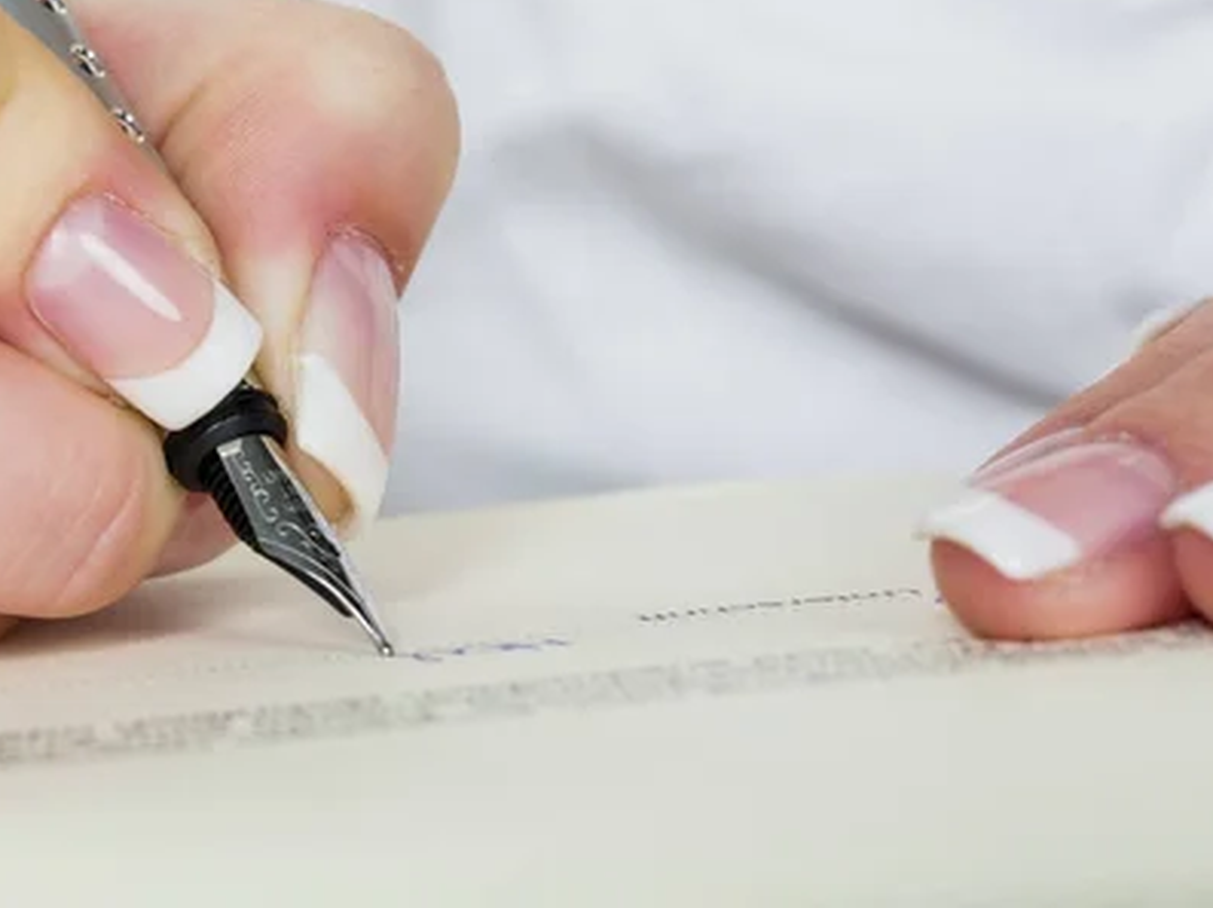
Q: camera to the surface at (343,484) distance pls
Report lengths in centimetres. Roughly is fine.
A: 21 cm
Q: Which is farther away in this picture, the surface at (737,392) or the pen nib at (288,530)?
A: the surface at (737,392)
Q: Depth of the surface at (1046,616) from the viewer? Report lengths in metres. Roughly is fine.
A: 0.19 m
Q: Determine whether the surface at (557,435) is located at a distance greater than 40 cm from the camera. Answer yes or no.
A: no
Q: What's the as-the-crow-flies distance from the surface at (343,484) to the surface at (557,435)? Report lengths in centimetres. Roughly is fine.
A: 7 cm
